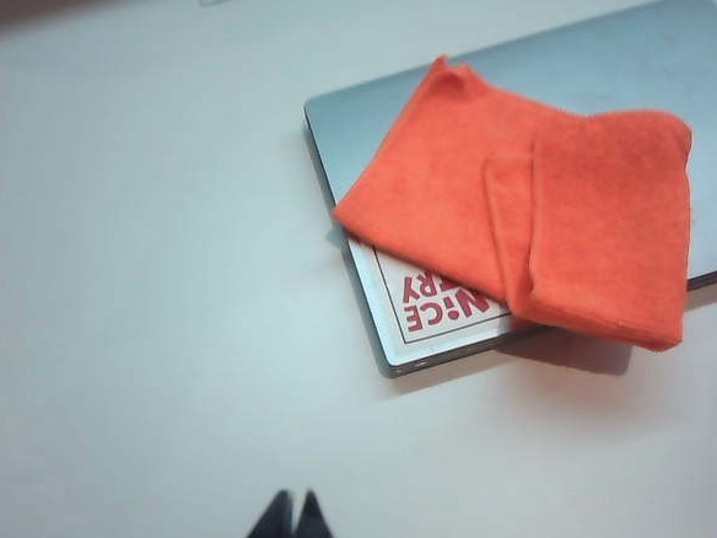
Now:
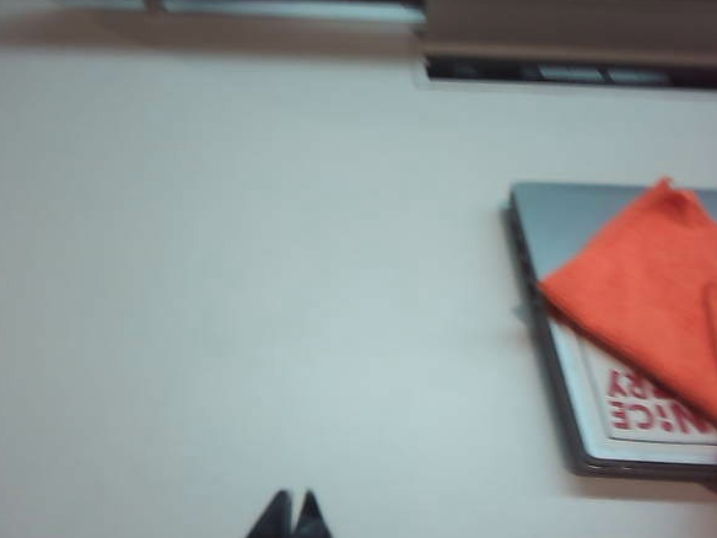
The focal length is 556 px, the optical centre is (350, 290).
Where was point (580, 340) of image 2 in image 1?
[377, 256]
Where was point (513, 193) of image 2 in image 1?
[307, 115]
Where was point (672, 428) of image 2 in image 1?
[457, 315]
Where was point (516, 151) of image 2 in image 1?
[315, 52]
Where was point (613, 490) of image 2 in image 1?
[421, 382]
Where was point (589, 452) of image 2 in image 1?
[390, 362]
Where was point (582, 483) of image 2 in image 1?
[397, 382]
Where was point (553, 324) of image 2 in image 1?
[353, 248]
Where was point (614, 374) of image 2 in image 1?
[408, 279]
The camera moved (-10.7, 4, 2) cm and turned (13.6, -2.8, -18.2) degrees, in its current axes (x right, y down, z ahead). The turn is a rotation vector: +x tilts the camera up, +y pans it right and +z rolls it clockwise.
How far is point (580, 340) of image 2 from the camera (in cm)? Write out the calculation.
In image 1: (377, 256)
Lens distortion: small
With the camera's turn undone = (377, 256) rotated by (-13.6, 2.8, 18.2) degrees = (393, 402)
Shift in x = 393 − 580 = -187 px
Pixels from centre = 393 − 350 = 43 px
Depth = (focal length × move right − pixels from centre × move ahead) / shift = (556 × (-10.7) − 43 × 2) / (-187) = (-5949.2 − 86) / (-187) = -6035.2 / (-187) = 32.3 cm
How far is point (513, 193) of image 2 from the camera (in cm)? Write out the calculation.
In image 1: (307, 115)
Lens distortion: small
With the camera's turn undone = (307, 115) rotated by (-13.6, 2.8, 18.2) degrees = (369, 250)
Shift in x = 369 − 513 = -144 px
Pixels from centre = 369 − 350 = 19 px
Depth = (focal length × move right − pixels from centre × move ahead) / shift = (556 × (-10.7) − 19 × 2) / (-144) = (-5949.2 − 38) / (-144) = -5987.2 / (-144) = 41.6 cm
